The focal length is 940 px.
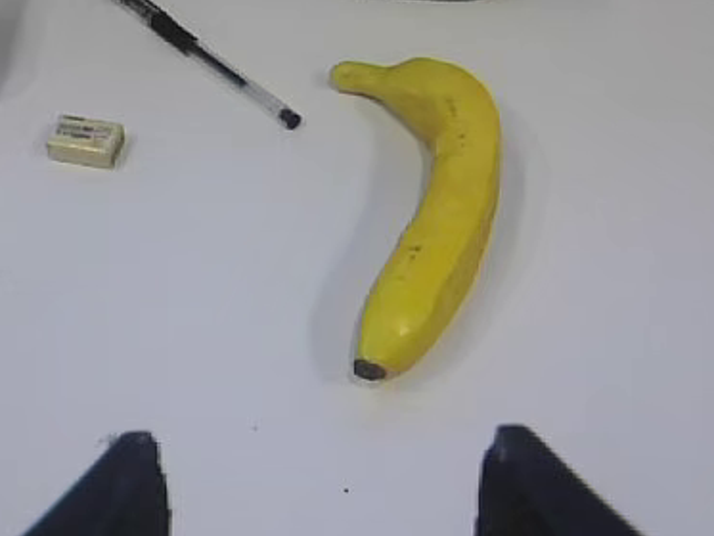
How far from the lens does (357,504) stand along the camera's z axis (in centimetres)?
35.3

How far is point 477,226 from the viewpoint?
396 mm

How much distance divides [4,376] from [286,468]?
12.3 cm

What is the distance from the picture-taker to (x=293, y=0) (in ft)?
1.787

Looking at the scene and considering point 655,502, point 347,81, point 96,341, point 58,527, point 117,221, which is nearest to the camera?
point 58,527

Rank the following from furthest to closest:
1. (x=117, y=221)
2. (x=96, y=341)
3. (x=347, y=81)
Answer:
(x=347, y=81) > (x=117, y=221) > (x=96, y=341)

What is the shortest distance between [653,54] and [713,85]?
0.119 feet

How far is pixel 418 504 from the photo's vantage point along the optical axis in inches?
13.94

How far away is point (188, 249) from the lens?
42.5 cm

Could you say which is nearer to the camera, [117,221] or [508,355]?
[508,355]

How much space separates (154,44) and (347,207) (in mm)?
160

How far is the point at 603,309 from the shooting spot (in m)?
0.413

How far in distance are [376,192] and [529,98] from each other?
0.107 m

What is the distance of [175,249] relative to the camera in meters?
0.425

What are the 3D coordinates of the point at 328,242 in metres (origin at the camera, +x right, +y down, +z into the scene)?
(-0.013, -0.012, 0.432)

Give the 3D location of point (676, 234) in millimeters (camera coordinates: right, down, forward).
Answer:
(148, -16, 441)

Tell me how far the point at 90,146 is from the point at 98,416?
5.66 inches

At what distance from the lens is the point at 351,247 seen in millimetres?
430

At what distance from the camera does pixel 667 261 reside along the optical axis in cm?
43.1

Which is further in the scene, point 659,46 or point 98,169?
point 659,46

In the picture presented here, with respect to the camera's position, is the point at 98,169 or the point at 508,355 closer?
the point at 508,355

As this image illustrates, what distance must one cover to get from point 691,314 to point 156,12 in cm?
32.4

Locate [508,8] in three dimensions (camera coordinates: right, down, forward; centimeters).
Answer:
(8.7, -15.0, 54.7)
